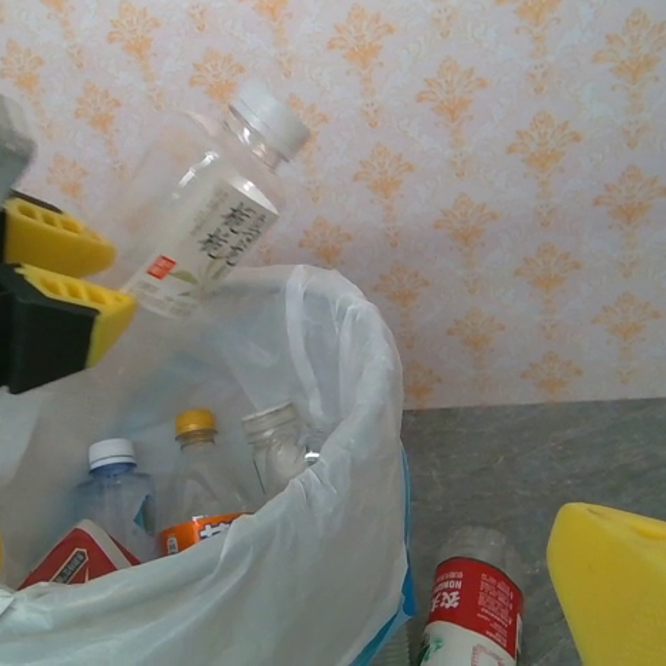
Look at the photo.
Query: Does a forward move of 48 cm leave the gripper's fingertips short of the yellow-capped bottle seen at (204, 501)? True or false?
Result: False.
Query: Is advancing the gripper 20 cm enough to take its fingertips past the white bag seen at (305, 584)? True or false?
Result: True.
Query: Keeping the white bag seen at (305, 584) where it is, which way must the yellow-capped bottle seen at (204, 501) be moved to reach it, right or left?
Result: Right.
